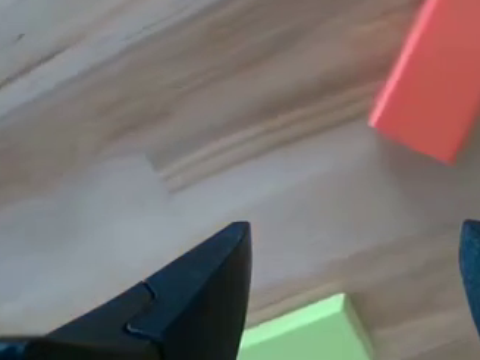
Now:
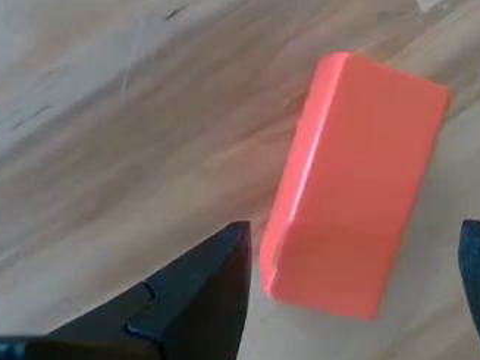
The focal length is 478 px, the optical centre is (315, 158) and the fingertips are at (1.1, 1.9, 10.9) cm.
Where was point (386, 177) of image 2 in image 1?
[479, 50]
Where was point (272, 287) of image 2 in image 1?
[374, 123]
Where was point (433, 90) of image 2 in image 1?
out of view
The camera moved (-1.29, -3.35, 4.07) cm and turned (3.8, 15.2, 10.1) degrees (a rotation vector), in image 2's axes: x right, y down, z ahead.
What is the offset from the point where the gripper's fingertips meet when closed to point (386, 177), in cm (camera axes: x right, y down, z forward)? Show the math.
Match in image 1: (479, 50)
Lens distortion: small
With the camera's turn undone = (479, 50) rotated by (-3.8, -15.2, -10.1) degrees = (328, 73)
Parallax in y = 73 − 177 = -104 px
Pixels from centre = 73 − 158 = -85 px
Depth = (focal length × move down − pixels from centre × move ahead) ÷ parallax = (478 × (-3.35) − (-85) × 4.07) ÷ (-104) = (-1601.3 − (-345.95)) ÷ (-104) = -1255.35 ÷ (-104) = 12.1 cm
Right of the camera = (x − centre x) × depth ÷ focal length = (386 − 315) × 12.1 ÷ 478 = 1.8 cm
Down from the camera = (y − centre y) × depth ÷ focal length = (177 − 158) × 12.1 ÷ 478 = 0.5 cm
From the fingertips = (right, down, depth) − fingertips = (1.8, 0.5, 12.1) − (1.1, 1.9, 10.9) = (0.7, -1.4, 1.2) cm
Would closing now pinch that exact spot? no
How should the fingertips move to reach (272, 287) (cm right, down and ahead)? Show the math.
Match in image 1: (374, 123)
Lens distortion: small
With the camera's turn undone = (374, 123) rotated by (-3.8, -15.2, -10.1) degrees = (243, 156)
Parallax in y = 156 − 287 = -131 px
Pixels from centre = 156 − 158 = -2 px
Depth = (focal length × move down − pixels from centre × move ahead) ÷ parallax = (478 × (-3.35) − (-2) × 4.07) ÷ (-131) = (-1601.3 − (-8.14)) ÷ (-131) = -1593.16 ÷ (-131) = 12.2 cm
Right of the camera = (x − centre x) × depth ÷ focal length = (272 − 315) × 12.2 ÷ 478 = -1.1 cm
Down from the camera = (y − centre y) × depth ÷ focal length = (287 − 158) × 12.2 ÷ 478 = 3.3 cm
From the fingertips = (right, down, depth) − fingertips = (-1.1, 3.3, 12.2) − (1.1, 1.9, 10.9) = (-2.2, 1.4, 1.3) cm
Would closing now pinch that exact spot? maybe
